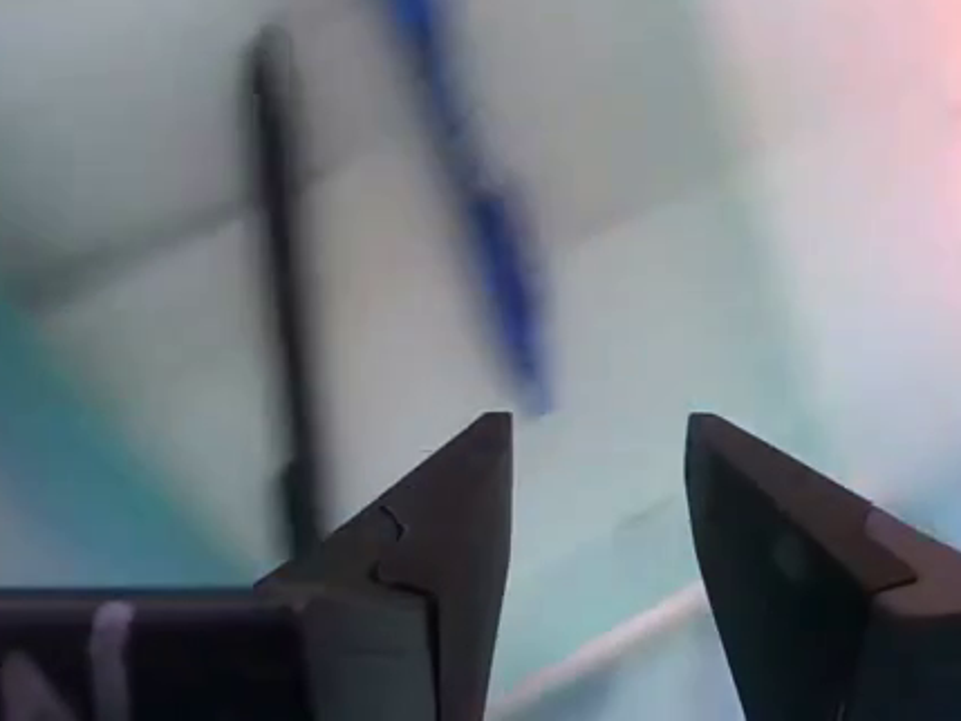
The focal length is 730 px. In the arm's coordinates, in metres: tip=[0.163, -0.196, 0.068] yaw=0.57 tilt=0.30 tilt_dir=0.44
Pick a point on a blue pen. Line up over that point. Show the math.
Blue pen: pixel (487, 204)
Spot straight below the gripper: (486, 280)
Gap right in the image ≈ 0.001 m
Gap up in the image ≈ 0.020 m
Image right, in the arm's axes = (cos(yaw), sin(yaw)) = (cos(0.57), sin(0.57)) = (0.842, 0.540)
Image up, in the arm's axes = (-sin(yaw), cos(yaw)) = (-0.540, 0.842)
Move = gap right × image right + gap up × image up = 0.001 × (0.842, 0.540) + 0.020 × (-0.540, 0.842) = (-0.010, 0.017) m
New position = tip + move = (0.163, -0.196) + (-0.010, 0.017) = (0.153, -0.179) m
Length of the move = √((-0.010)² + 0.017²) = 0.01972 m
Lined up already (within 0.02 m)? 0.01972 < 0.02, so yes
